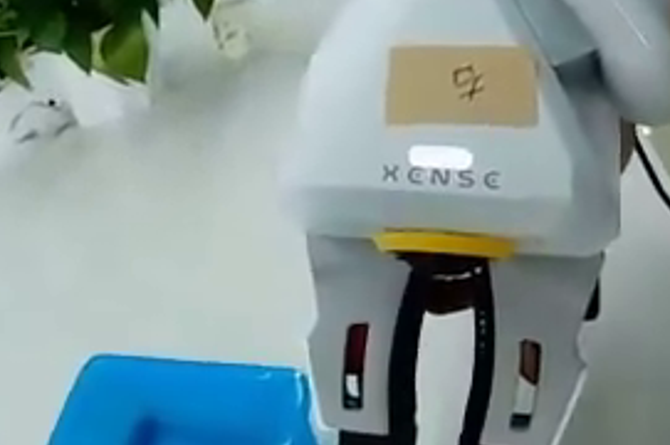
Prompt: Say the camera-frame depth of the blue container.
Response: Approximately 24.5 centimeters.

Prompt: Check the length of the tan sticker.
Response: Approximately 2.6 centimeters.

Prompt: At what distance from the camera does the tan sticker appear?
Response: Approximately 8.9 centimeters.

